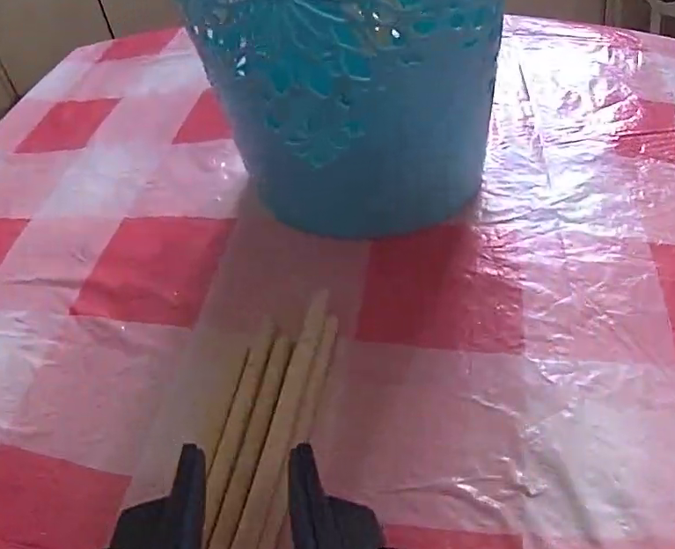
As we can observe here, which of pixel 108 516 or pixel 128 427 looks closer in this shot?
pixel 108 516

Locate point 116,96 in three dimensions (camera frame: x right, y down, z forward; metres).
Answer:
(-0.134, -0.116, 0.308)

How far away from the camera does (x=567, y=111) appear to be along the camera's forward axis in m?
0.250

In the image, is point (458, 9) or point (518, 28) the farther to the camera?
point (518, 28)

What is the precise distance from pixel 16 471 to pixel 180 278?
9.2 centimetres

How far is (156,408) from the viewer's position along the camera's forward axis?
0.156 m

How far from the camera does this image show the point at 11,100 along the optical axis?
125.3cm

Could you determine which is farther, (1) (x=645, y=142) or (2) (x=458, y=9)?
(1) (x=645, y=142)

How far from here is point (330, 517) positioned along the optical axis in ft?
0.297

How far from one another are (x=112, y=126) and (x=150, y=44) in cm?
11.7

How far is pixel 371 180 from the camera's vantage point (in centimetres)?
17.9

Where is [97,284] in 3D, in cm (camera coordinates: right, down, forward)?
(-9.3, 0.3, 19.7)

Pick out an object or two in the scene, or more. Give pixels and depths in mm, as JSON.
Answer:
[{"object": "teal perforated plastic basket", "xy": [336, 32], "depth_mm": 136}, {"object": "red-and-white checked tablecloth", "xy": [643, 376], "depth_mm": 148}]

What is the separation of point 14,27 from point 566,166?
4.559 feet

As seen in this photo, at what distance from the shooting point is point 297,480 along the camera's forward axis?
0.337ft

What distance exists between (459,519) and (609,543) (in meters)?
0.042

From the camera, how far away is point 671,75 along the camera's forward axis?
0.272 meters

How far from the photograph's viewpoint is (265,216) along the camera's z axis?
214 millimetres
